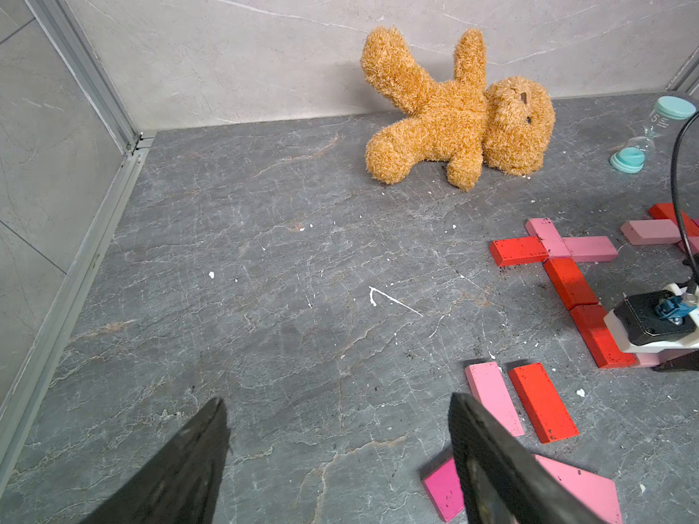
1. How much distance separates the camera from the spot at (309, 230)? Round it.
About 16 inches.
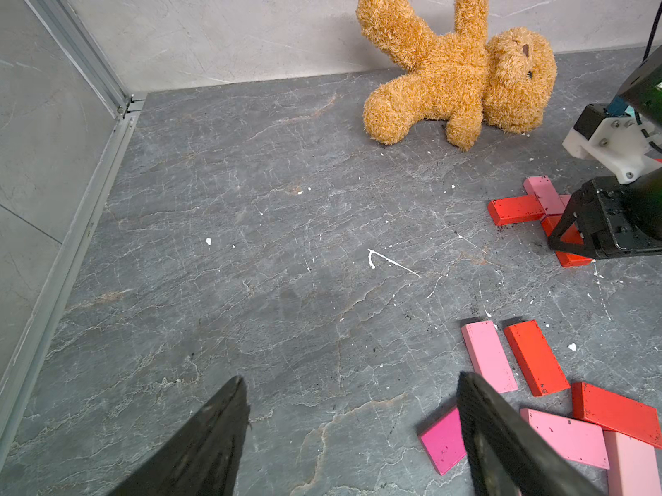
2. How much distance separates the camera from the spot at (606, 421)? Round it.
About 9 inches.
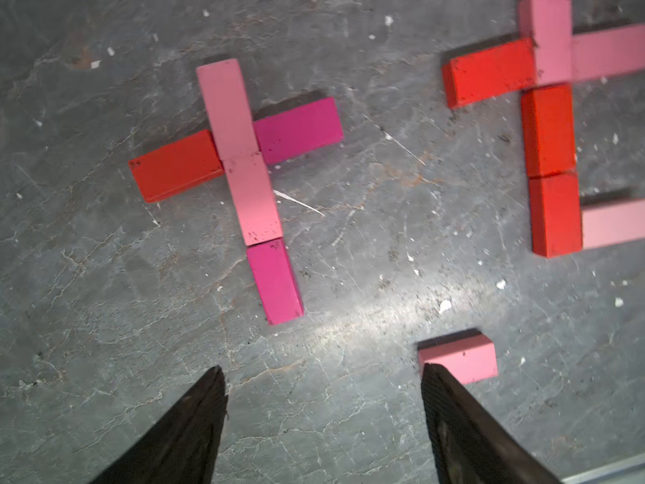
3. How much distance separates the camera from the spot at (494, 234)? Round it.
About 9 inches.
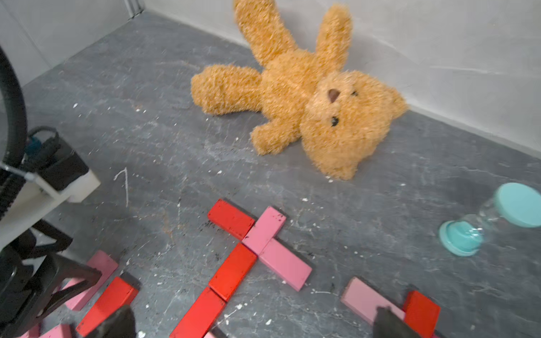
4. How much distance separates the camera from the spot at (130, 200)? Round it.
About 14 inches.
